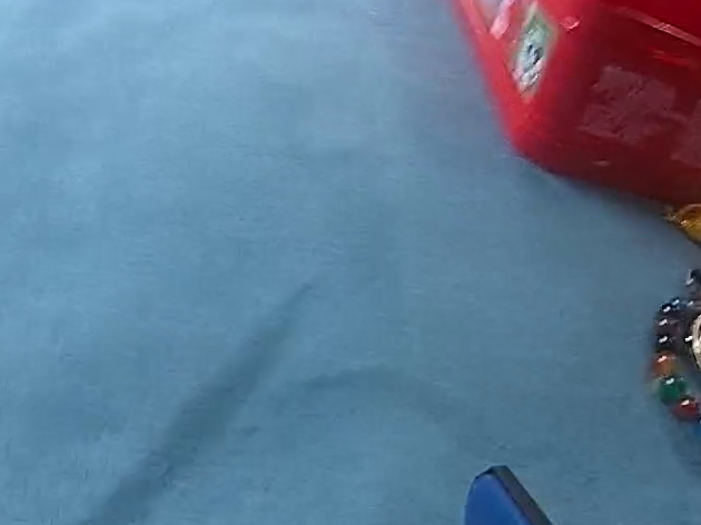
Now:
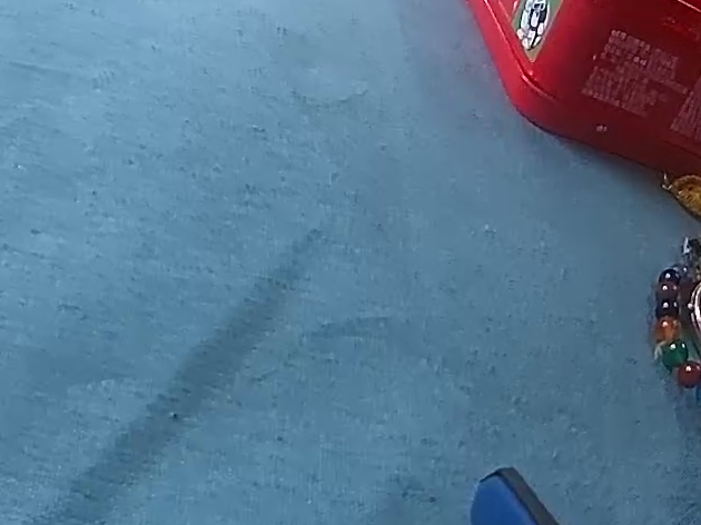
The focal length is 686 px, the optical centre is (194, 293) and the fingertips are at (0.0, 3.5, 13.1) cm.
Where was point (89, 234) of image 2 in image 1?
[89, 293]
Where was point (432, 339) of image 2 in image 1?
[420, 386]
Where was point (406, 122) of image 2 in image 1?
[401, 169]
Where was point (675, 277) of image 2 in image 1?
[675, 310]
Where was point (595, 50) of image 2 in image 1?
[590, 87]
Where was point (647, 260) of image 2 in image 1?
[644, 296]
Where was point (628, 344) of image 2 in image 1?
[623, 382]
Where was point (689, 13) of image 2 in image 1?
[683, 45]
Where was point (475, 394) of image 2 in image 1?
[462, 439]
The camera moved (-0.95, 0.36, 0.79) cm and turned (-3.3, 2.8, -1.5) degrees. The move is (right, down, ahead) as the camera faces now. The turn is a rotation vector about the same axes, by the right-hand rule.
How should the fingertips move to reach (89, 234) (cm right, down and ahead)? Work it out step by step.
Same point in image 1: (89, 293)
Lens distortion: small
Without the rotation = (89, 293) rotated by (3.3, -2.8, 1.5) degrees = (55, 250)
Disparity in x = 55 − 89 = -34 px
Pixels from centre = 55 − 194 = -139 px
Depth = (focal length × move right − pixels from centre × move ahead) ÷ disparity = (686 × (-0.95) − (-139) × 0.79) ÷ (-34) = (-651.7 − (-109.81)) ÷ (-34) = -541.89 ÷ (-34) = 15.9 cm
Right of the camera = (x − centre x) × depth ÷ focal length = (89 − 194) × 15.9 ÷ 686 = -2.4 cm
Down from the camera = (y − centre y) × depth ÷ focal length = (234 − 293) × 15.9 ÷ 686 = -1.4 cm
From the fingertips = (right, down, depth) − fingertips = (-2.4, -1.4, 15.9) − (0.0, 3.5, 13.1) = (-2.4, -4.9, 2.8) cm
Would closing now pinch that exact spot? no
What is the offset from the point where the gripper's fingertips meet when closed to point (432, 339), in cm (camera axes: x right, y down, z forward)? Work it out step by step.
Same point in image 1: (420, 386)
Lens distortion: small
Without the rotation = (420, 386) rotated by (3.3, -2.8, 1.5) degrees = (380, 350)
Disparity in x = 380 − 432 = -52 px
Pixels from centre = 380 − 194 = 186 px
Depth = (focal length × move right − pixels from centre × move ahead) ÷ disparity = (686 × (-0.95) − 186 × 0.79) ÷ (-52) = (-651.7 − 146.94) ÷ (-52) = -798.64 ÷ (-52) = 15.4 cm
Right of the camera ≈ 5.6 cm
Down from the camera ≈ 1.1 cm
From the fingertips = (right, down, depth) − fingertips = (5.6, 1.1, 15.4) − (0.0, 3.5, 13.1) = (5.6, -2.4, 2.3) cm
Would closing now pinch that exact spot? no
